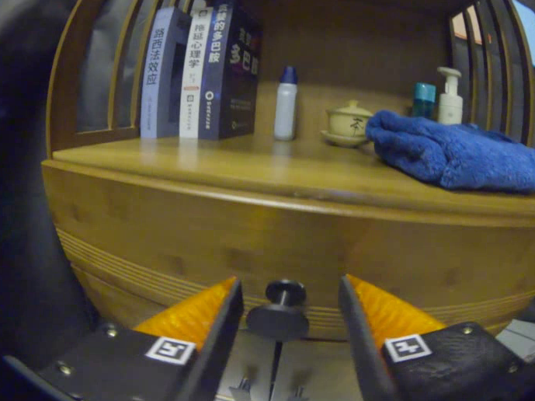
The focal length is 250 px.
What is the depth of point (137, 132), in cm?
32.7
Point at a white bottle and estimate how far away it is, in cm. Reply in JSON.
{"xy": [452, 102], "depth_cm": 34.2}
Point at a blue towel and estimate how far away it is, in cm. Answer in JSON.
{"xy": [462, 157], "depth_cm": 15.2}
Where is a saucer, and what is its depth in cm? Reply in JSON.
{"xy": [348, 141], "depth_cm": 37.1}
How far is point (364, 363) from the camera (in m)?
0.07
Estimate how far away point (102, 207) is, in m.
0.17
